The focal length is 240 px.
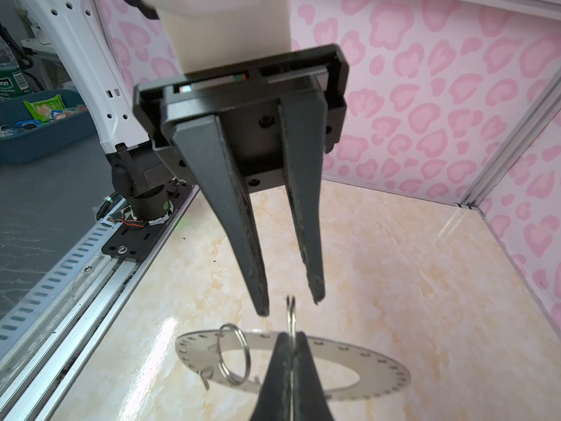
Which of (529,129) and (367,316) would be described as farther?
(529,129)

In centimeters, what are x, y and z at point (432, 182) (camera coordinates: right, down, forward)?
(44.8, -7.6, 67.2)

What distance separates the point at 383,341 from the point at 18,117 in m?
0.925

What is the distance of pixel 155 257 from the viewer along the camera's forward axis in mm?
413

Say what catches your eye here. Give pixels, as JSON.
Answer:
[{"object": "blue bin", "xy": [21, 127]}]

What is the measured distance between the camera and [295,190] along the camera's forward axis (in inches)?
3.83

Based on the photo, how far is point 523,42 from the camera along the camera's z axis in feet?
1.504

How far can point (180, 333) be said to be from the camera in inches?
13.13

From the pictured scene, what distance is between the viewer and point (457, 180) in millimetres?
653

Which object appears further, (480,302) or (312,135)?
(480,302)

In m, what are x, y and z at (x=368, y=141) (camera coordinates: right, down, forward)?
(0.243, -0.177, 0.640)

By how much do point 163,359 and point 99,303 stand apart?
131mm

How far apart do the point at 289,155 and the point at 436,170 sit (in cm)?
70.8

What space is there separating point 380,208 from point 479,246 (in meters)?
0.231

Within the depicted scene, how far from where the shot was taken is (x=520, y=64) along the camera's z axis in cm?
47.9

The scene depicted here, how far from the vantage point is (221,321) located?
350mm

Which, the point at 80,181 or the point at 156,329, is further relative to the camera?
the point at 80,181

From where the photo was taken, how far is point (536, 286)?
0.460 metres
